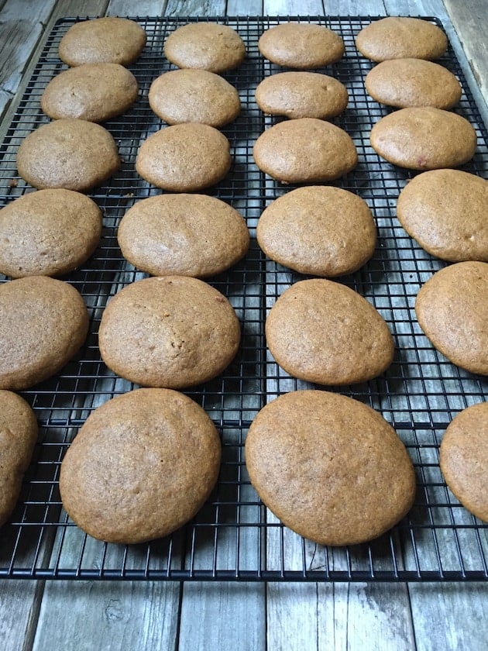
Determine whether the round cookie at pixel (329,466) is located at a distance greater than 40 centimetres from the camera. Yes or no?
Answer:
no
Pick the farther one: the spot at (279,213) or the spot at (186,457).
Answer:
the spot at (279,213)
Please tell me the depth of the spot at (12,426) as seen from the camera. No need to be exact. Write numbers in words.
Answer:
thirty-one centimetres
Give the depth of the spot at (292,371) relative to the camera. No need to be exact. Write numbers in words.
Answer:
thirty-three centimetres
